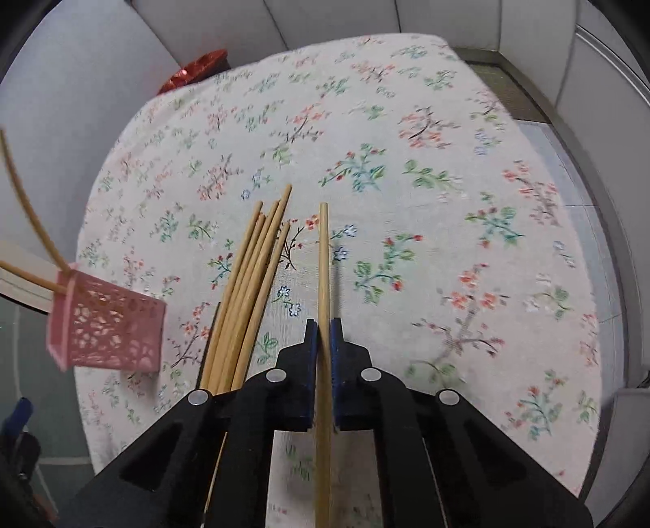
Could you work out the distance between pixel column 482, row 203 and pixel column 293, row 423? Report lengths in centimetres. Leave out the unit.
16.9
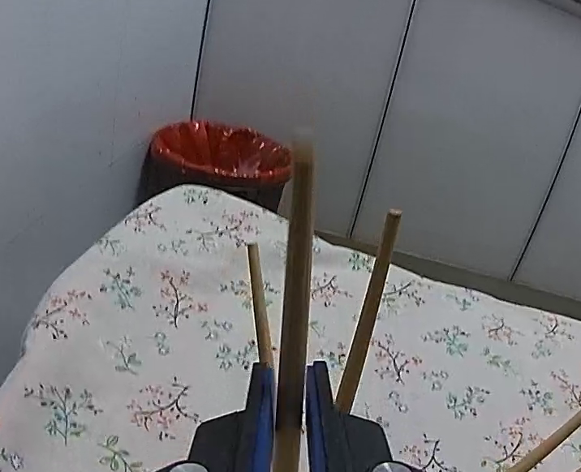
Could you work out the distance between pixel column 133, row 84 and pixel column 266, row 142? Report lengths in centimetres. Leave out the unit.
30.4
